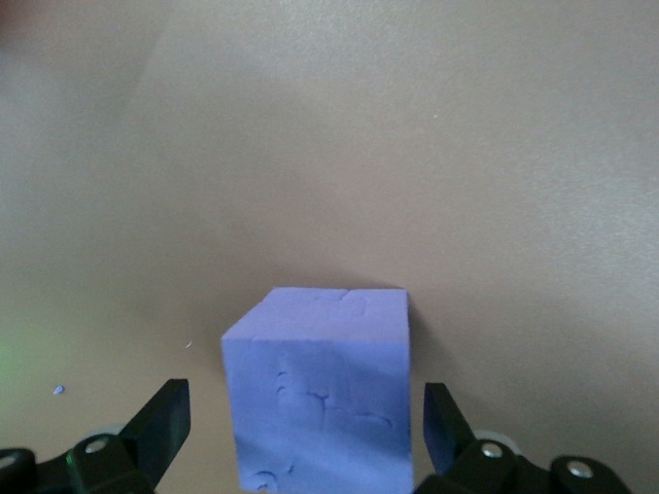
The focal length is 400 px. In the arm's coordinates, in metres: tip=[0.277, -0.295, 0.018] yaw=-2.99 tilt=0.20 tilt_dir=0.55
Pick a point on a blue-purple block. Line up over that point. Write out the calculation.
Blue-purple block: pixel (316, 357)
Spot straight below the gripper: (307, 402)
Error right in the picture ≈ 0.013 m
Error up in the picture ≈ 0.036 m
Picture right, in the arm's axes = (cos(yaw), sin(yaw)) = (cos(-2.99), sin(-2.99)) = (-0.989, -0.151)
Picture up, in the arm's axes = (-sin(yaw), cos(yaw)) = (0.151, -0.989)
Move = error right × picture right + error up × picture up = 0.013 × (-0.989, -0.151) + 0.036 × (0.151, -0.989) = (-0.007, -0.038) m
New position = tip + move = (0.277, -0.295) + (-0.007, -0.038) = (0.270, -0.333) m
Length of the move = √((-0.007)² + (-0.038)²) = 0.039 m
Lined up to begin with (within 0.02 m)? 0.039 ≥ 0.02, so no
